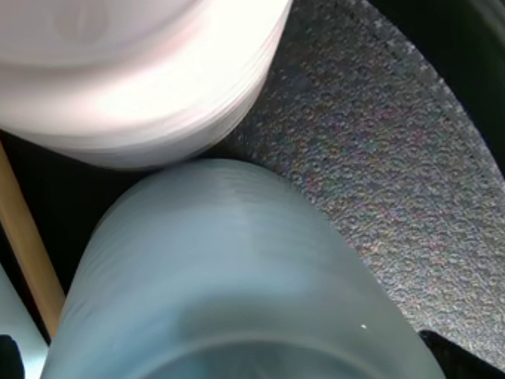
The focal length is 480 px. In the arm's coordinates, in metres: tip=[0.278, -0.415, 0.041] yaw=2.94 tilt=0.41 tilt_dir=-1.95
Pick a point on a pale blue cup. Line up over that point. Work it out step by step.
Pale blue cup: pixel (226, 321)
Going straight down, the gripper lands at: (199, 298)
Error right in the image: about 0.000 m
Error up in the image: about 0.019 m (measured parallel to the ground, though from here the point appears below the landing spot)
Image right, in the arm's axes = (cos(yaw), sin(yaw)) = (cos(2.94), sin(2.94)) = (-0.980, 0.200)
Image up, in the arm's axes = (-sin(yaw), cos(yaw)) = (-0.200, -0.980)
Move = error right * image right + error up * image up = 0.000 * (-0.980, 0.200) + 0.019 * (-0.200, -0.980) = (-0.004, -0.019) m
New position = tip + move = (0.278, -0.415) + (-0.004, -0.019) = (0.274, -0.434) m
Distance to move = sqrt((-0.004)^2 + (-0.019)^2) = 0.019 m
Lined up already (within 0.02 m)? 0.019 < 0.02, so yes
